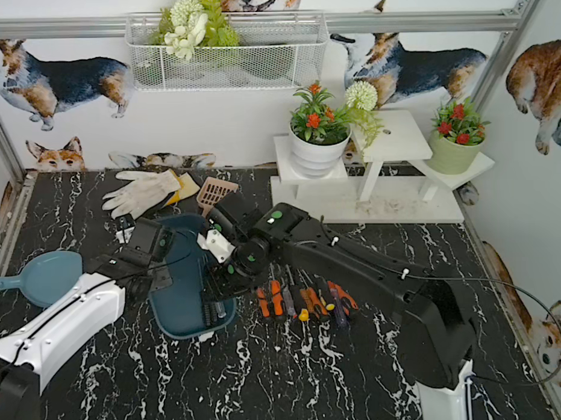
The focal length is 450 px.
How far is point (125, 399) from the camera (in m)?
0.86
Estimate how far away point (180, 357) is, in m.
0.90
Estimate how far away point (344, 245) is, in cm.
58.5
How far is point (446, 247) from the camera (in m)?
1.08
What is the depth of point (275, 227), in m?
0.63
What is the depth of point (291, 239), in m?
0.61
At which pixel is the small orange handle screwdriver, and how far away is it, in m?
(314, 297), 0.967 m
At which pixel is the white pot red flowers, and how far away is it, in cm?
(319, 132), 88.9 cm
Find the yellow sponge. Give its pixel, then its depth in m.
(188, 185), 1.191 m
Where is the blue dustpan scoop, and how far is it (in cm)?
(38, 278), 102.9 cm
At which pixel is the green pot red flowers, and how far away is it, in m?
(455, 140), 0.938 m
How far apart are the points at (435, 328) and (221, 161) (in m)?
0.85
